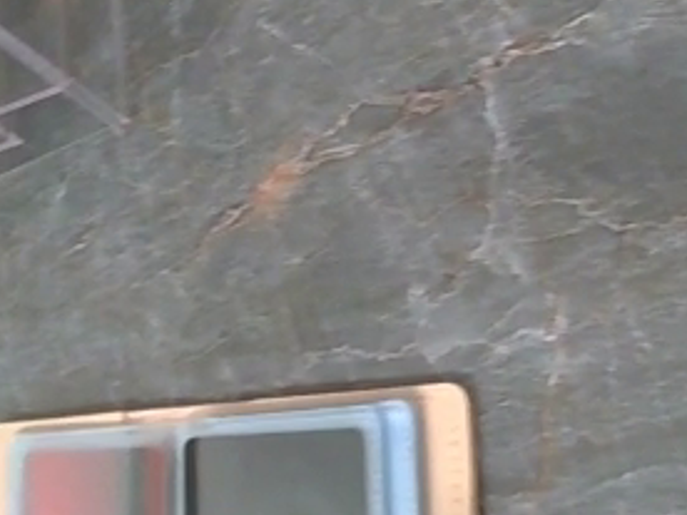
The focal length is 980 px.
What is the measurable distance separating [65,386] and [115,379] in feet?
0.066

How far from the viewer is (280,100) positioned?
25.0 centimetres

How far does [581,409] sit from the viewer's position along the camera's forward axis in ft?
0.621

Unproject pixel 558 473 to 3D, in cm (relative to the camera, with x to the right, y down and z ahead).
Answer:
(4.3, 4.3, 19.0)

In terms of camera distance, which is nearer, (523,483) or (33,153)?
(523,483)

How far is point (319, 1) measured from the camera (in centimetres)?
24.8

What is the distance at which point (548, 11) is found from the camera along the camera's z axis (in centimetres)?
20.8

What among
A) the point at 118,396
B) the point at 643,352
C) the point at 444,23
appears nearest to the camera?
the point at 643,352

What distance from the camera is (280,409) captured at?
0.758 feet

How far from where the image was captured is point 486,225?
20.9 centimetres

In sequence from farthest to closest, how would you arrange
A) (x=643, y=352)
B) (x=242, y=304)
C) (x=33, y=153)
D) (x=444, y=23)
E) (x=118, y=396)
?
(x=33, y=153), (x=118, y=396), (x=242, y=304), (x=444, y=23), (x=643, y=352)

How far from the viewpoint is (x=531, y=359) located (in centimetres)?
19.7

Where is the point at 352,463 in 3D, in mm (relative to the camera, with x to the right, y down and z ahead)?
(2, 45, 210)

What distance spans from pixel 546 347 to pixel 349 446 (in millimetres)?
49

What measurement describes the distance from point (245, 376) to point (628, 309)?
0.099 m

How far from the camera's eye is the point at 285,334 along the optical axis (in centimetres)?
23.7

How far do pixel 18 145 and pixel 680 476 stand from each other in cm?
22.2

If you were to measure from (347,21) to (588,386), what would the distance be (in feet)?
0.357

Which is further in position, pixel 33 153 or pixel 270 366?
pixel 33 153

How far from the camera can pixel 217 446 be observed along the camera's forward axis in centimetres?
23.3

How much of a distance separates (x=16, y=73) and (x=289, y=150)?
0.232 ft

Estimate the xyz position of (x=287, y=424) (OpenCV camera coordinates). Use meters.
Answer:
(-0.013, 0.038, 0.225)

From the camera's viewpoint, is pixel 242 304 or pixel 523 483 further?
pixel 242 304
